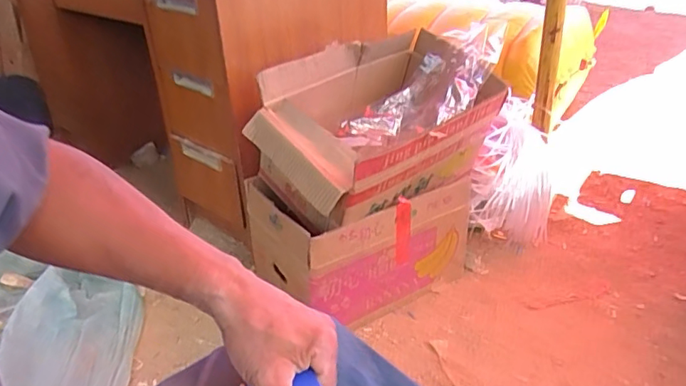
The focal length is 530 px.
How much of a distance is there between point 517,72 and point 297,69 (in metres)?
0.74

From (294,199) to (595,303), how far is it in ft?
2.22

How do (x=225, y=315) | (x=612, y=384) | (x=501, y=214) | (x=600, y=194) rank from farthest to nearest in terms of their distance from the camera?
(x=600, y=194) > (x=501, y=214) > (x=612, y=384) > (x=225, y=315)

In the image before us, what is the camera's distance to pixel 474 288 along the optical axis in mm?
1206

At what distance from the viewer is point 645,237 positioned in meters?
1.34

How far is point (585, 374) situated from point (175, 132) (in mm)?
1019

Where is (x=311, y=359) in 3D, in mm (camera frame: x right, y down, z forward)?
(-24, 126, 404)

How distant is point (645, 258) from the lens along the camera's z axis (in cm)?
127.0

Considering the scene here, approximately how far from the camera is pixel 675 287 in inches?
46.23

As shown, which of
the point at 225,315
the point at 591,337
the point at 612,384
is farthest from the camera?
the point at 591,337

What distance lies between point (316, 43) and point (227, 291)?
907 millimetres

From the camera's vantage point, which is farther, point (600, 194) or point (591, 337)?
point (600, 194)

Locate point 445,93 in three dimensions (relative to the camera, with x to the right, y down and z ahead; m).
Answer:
(0.211, -0.203, 1.091)

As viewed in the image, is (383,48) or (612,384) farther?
(383,48)

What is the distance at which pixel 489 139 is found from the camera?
1.22 metres

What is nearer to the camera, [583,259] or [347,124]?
[347,124]

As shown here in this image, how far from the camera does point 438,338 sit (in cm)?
107.9

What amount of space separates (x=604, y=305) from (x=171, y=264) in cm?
102.0

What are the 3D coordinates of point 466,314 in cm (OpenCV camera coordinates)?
(26.3, 25.8, 113.3)

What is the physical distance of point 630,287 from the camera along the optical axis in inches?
46.27

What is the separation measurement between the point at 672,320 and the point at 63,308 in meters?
1.26

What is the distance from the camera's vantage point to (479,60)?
109.1 centimetres

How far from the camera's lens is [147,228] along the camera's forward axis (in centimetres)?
41.3
